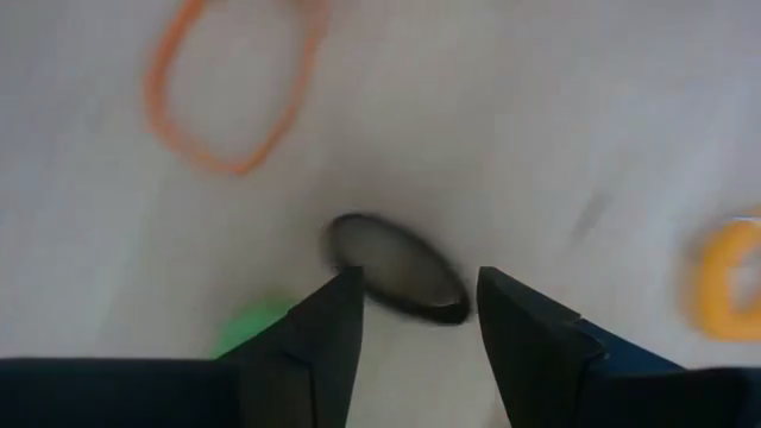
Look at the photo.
If I widen the canvas only on the side opposite where the yellow coil lies relative to the gripper, do I extend the left or right edge?
A: right
B: left
B: left
Poking the yellow coil so it moves away from the image's vertical centre line: right or left side?
A: left
B: right
A: left
